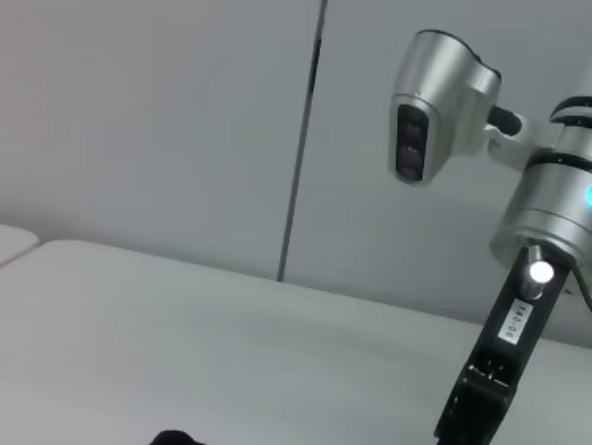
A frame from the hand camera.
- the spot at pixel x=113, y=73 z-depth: 0.784 m.
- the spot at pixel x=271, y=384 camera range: 0.599 m.
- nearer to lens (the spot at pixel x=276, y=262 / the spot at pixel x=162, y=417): The spot at pixel x=162, y=417.
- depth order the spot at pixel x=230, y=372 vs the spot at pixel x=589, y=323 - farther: The spot at pixel x=589, y=323.
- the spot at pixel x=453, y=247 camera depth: 0.772 m.
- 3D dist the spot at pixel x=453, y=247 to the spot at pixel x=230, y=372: 0.249 m.
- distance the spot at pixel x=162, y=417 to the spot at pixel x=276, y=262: 0.281 m.
